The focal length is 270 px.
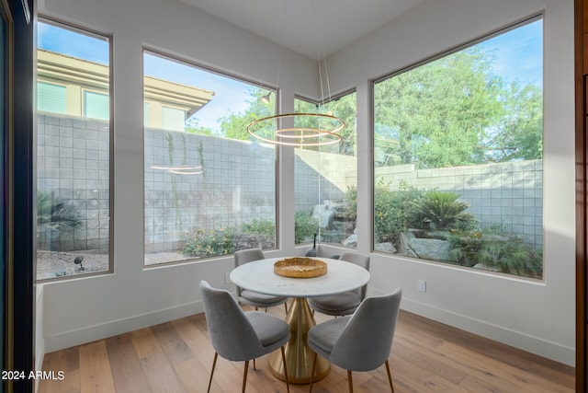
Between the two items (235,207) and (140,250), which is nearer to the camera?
(140,250)

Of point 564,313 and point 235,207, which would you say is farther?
point 235,207

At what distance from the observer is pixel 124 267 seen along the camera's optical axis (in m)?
2.67

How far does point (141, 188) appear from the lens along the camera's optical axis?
109 inches

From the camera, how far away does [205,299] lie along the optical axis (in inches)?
61.9

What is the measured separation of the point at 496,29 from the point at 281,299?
3222mm

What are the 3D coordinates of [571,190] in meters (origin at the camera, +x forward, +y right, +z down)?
(2.14, 2.18, -0.05)

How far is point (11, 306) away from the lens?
3.84 feet

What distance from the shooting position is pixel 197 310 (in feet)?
10.2

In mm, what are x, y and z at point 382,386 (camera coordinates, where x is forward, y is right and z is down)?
(1920, 623, 1331)

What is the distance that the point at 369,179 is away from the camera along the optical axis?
367cm

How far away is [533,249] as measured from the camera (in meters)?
2.38

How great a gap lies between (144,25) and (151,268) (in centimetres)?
250

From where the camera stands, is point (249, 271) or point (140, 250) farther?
point (140, 250)

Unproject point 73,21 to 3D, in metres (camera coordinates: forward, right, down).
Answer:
(2.47, -2.00, -1.58)

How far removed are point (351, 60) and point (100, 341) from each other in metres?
4.38

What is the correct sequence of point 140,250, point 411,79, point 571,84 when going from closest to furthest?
point 571,84, point 140,250, point 411,79

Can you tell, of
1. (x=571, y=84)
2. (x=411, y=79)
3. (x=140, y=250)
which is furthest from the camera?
(x=411, y=79)

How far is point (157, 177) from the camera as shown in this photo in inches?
117

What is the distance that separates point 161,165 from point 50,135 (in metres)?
0.93

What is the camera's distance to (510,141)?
2.51 metres

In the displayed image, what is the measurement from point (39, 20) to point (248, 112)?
83.3 inches

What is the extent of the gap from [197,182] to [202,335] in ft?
5.40
